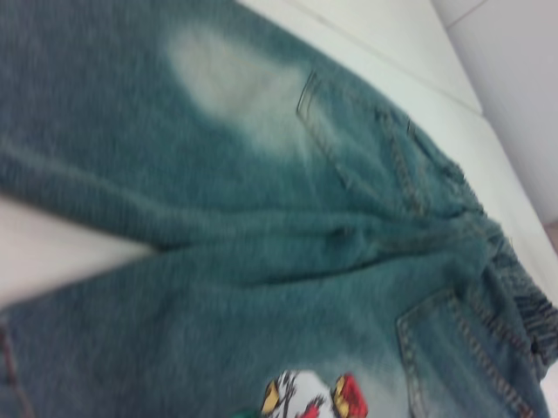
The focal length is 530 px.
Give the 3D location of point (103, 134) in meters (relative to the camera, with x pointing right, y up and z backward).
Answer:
(-0.078, 0.036, -0.246)

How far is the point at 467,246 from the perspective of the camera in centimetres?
43.3

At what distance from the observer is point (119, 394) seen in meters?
0.193

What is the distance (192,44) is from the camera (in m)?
0.331

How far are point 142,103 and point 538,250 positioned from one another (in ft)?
2.065

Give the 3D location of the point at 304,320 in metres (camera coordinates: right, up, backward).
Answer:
(0.017, -0.057, -0.280)

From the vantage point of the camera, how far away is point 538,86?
84.2cm

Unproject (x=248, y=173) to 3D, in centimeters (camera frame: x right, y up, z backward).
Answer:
(-1.4, 2.3, -31.3)

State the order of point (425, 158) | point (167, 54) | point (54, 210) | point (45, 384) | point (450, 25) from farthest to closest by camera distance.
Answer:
point (450, 25), point (425, 158), point (167, 54), point (54, 210), point (45, 384)

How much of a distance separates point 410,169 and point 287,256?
0.778ft

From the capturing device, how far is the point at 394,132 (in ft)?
1.612

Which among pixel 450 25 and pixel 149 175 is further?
pixel 450 25

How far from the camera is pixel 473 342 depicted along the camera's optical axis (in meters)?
0.422

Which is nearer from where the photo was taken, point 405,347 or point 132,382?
point 132,382

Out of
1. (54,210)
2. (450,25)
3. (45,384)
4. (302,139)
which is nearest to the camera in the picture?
(45,384)

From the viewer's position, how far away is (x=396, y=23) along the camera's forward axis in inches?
27.90

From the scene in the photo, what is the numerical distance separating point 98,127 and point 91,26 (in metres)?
0.063

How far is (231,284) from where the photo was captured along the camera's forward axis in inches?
9.93

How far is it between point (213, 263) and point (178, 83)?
4.58 inches

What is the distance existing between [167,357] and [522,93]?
0.816m

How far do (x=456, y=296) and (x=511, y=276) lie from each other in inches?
3.65

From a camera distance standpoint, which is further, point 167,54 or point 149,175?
point 167,54

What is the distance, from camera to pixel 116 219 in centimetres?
22.8
